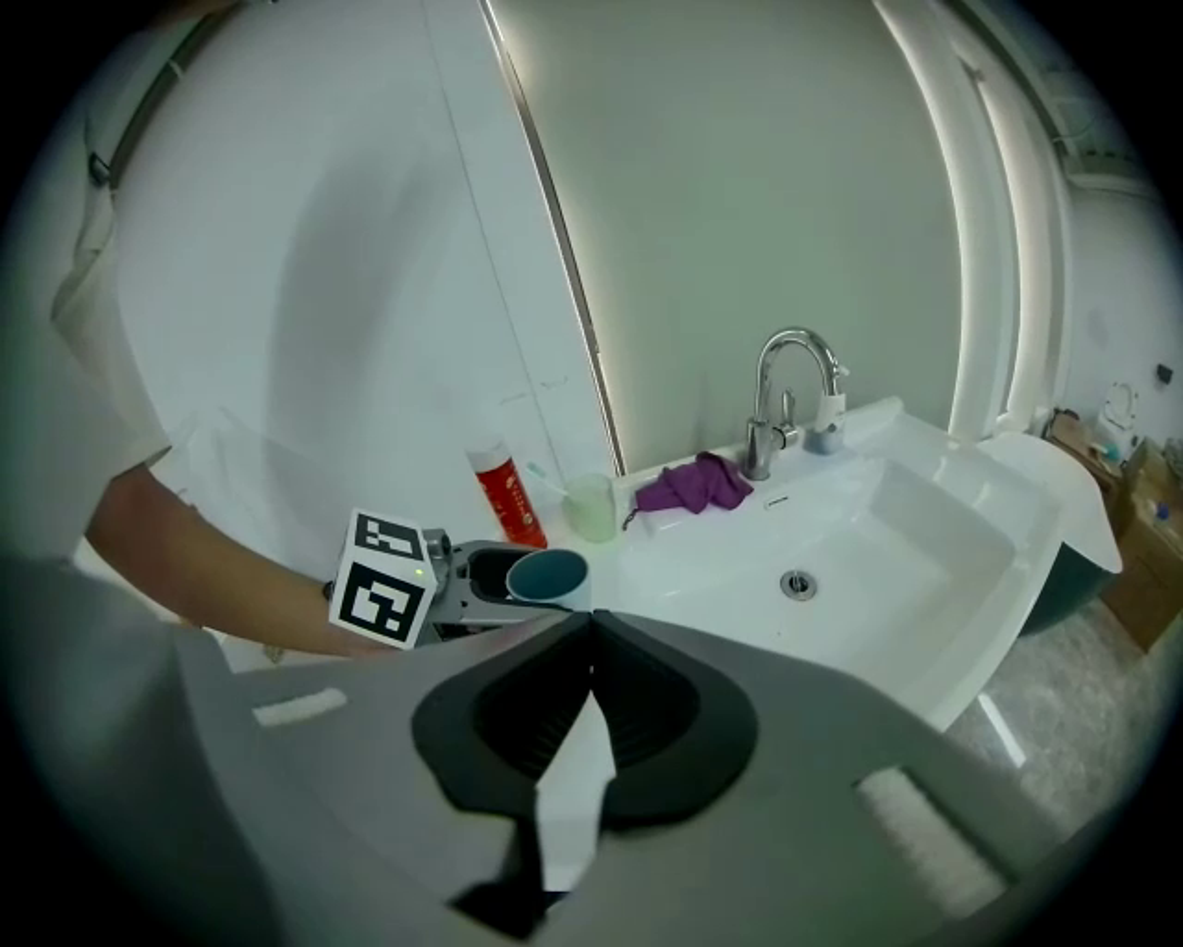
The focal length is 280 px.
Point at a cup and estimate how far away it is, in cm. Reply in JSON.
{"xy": [548, 576], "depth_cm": 28.0}
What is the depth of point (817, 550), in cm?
42.8
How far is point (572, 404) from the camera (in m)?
0.436
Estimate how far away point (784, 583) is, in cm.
41.0
